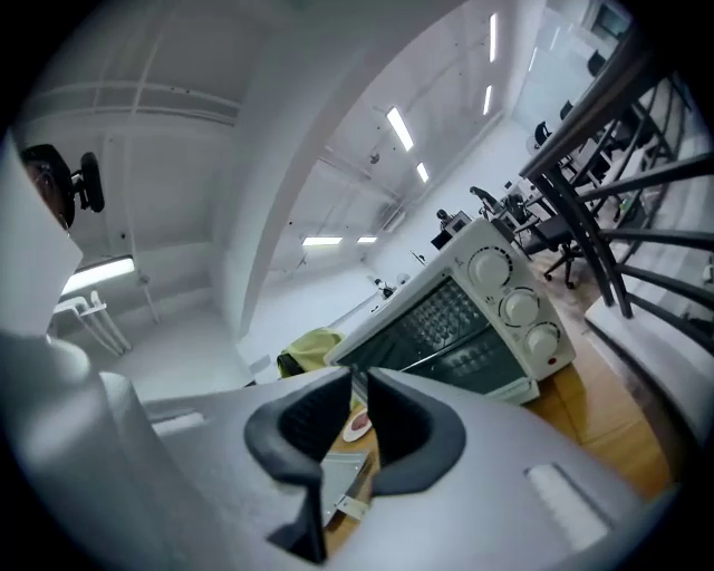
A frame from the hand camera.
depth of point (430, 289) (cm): 23
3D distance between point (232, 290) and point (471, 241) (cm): 259
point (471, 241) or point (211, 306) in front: point (471, 241)
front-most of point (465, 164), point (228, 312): point (228, 312)
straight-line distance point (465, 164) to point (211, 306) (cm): 718
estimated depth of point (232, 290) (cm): 198
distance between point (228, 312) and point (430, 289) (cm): 309
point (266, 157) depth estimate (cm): 109
